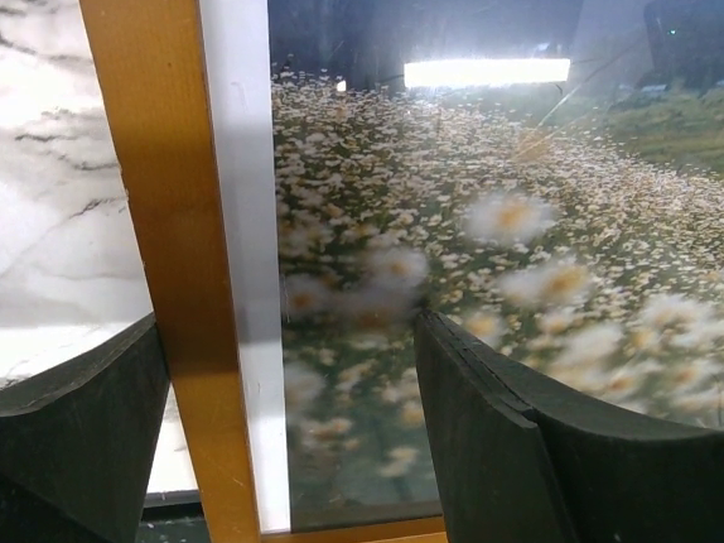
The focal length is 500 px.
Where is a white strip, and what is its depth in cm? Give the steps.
Position in the image: (459, 72)
Endpoints: (405, 74), (567, 70)
Apparent size = √((567 - 405)² + (74 - 70)²) = 162 px
Physical size ≈ 3.9 cm
Depth = focal length × physical size / apparent size = 500 × 3.9 / 162 = 12.0 cm
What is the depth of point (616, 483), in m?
0.051
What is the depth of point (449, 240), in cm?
13.9
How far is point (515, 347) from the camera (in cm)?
16.5
